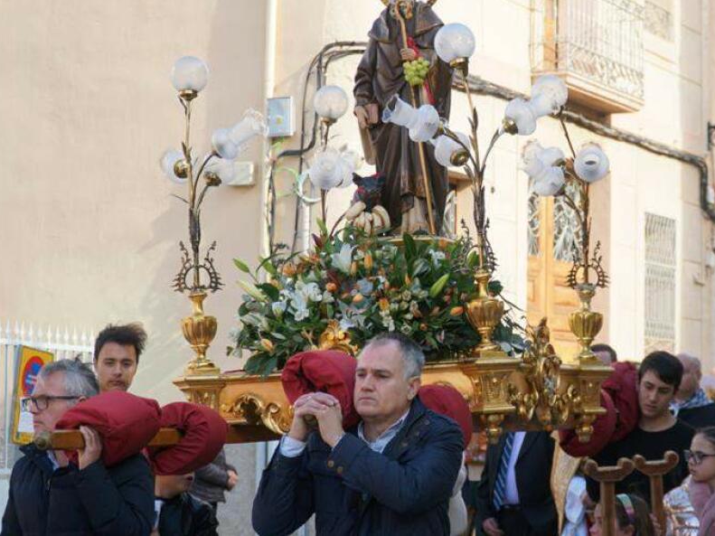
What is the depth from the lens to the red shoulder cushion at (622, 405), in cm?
835.9
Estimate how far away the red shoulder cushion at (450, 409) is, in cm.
613.3
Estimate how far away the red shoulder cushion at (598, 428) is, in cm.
810.9
